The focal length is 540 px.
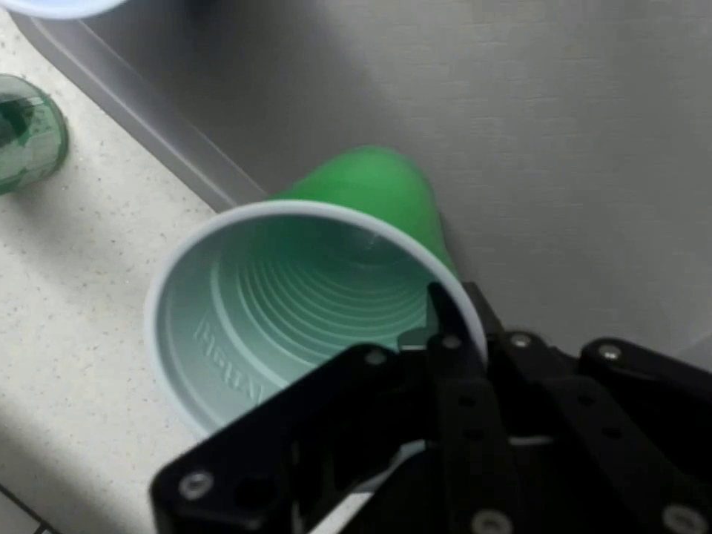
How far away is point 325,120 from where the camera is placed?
26.7cm

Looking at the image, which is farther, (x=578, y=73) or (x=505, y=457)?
(x=578, y=73)

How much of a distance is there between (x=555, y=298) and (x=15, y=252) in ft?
1.047

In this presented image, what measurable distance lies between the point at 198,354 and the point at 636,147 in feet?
0.703

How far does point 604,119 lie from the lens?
248 millimetres

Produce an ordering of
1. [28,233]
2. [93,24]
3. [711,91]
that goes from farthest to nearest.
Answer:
[28,233]
[93,24]
[711,91]

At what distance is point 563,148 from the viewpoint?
256 mm

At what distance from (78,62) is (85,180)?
2.68 inches

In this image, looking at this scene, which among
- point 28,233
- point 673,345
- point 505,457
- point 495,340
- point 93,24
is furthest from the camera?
point 28,233

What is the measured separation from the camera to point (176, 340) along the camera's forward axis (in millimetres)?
160

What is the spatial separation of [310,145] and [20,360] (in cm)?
25.5

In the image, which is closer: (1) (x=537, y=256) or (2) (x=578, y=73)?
(2) (x=578, y=73)

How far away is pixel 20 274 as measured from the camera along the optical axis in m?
0.338

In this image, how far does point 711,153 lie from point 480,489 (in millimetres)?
240

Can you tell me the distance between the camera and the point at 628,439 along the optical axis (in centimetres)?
8.5

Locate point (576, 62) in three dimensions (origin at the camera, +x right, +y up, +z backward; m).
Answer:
(0.099, 0.091, -0.241)

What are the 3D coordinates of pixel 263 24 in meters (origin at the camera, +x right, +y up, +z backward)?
(-0.043, 0.114, -0.253)

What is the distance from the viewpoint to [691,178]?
0.253 m

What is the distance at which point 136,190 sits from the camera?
30.3cm

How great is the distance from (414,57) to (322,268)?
10.7cm

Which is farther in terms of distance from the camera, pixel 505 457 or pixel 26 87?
pixel 26 87

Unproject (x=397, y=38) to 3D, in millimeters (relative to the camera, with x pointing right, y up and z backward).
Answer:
(19, 105, -247)

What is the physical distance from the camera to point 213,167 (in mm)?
280
